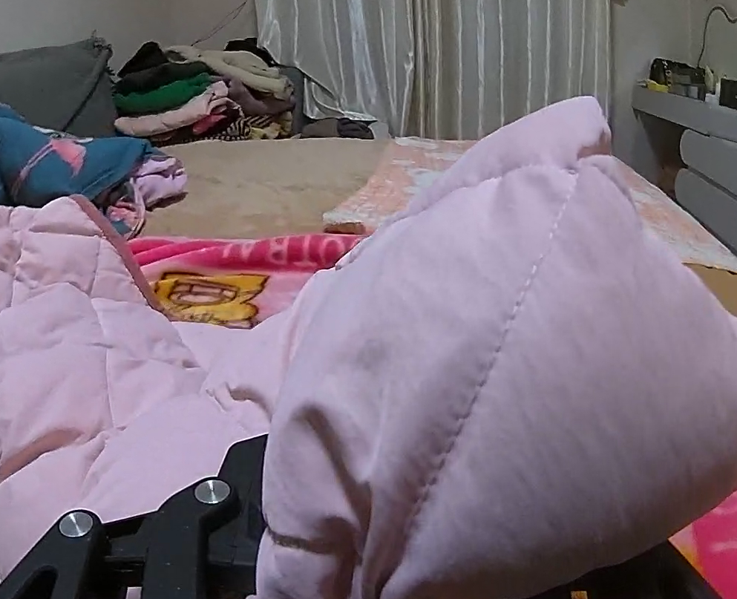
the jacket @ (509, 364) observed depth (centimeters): 6
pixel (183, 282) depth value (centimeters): 61
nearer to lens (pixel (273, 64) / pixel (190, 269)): pixel (190, 269)
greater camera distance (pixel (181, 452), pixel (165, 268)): pixel (165, 268)
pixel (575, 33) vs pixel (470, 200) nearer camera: pixel (470, 200)
